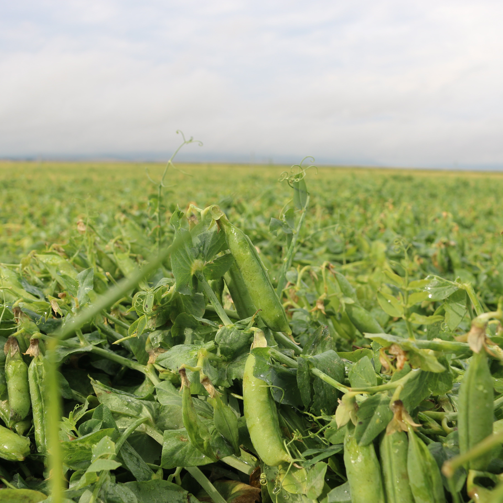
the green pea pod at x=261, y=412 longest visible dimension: 3.2 inches
